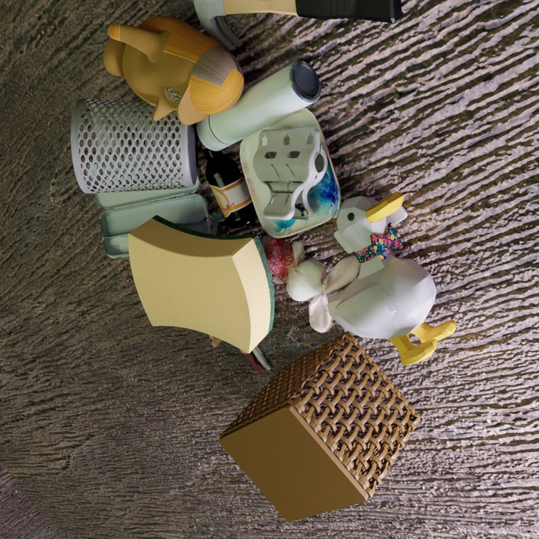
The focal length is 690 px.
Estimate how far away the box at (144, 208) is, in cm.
127.1
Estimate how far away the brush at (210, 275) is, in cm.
119.3
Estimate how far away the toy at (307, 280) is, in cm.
120.6
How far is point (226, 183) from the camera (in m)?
1.167
